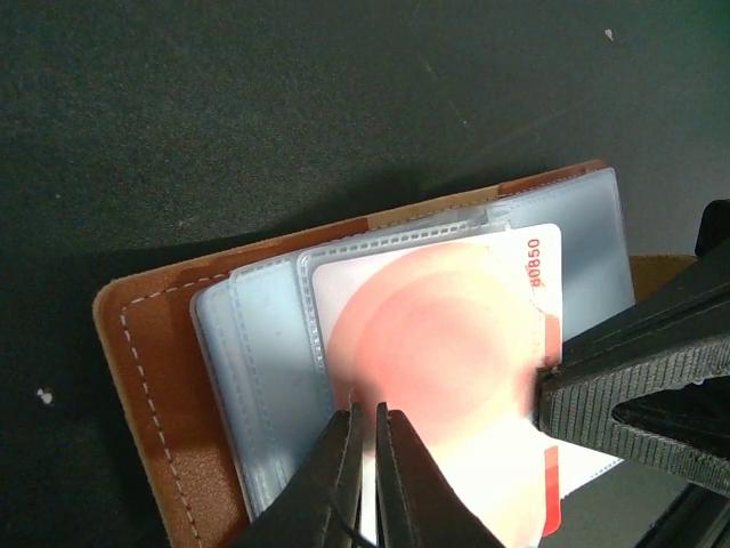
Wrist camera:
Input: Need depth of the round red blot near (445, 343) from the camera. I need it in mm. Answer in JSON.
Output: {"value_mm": 102}
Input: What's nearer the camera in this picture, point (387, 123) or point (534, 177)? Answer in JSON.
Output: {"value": "point (387, 123)"}
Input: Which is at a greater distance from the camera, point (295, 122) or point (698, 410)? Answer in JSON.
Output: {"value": "point (698, 410)"}
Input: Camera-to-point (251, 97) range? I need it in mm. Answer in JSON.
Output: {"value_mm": 91}
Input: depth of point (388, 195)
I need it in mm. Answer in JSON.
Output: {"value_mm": 113}
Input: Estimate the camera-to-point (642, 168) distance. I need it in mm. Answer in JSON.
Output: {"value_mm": 196}
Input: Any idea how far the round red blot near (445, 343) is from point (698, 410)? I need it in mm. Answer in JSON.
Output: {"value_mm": 83}
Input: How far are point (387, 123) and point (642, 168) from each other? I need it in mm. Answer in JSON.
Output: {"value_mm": 145}
